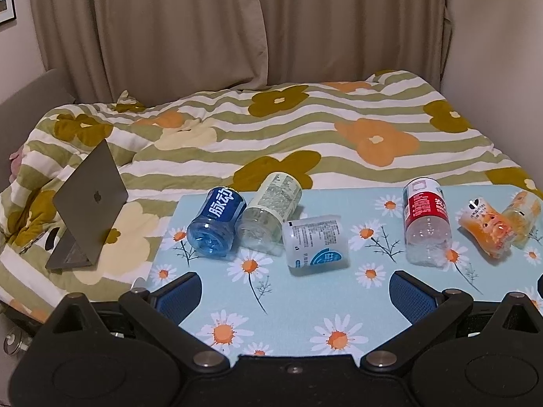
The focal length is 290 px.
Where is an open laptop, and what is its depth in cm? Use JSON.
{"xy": [89, 206], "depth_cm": 60.7}
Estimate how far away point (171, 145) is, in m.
0.958
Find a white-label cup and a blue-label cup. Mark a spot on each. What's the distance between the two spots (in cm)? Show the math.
White-label cup: at (317, 244), depth: about 34.7 cm
Blue-label cup: at (217, 221), depth: about 37.4 cm
Offset in the image plane: about 13.0 cm
Depth offset = 37.4 - 34.7 = 2.7 cm
Straight-line distance = sqrt(offset in the image plane^2 + depth offset^2) = sqrt(13.0^2 + 2.7^2) = 13.3 cm
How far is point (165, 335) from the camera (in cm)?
6.8
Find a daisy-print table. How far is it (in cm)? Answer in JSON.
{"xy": [301, 312], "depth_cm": 33.4}
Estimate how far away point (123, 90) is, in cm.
138.9
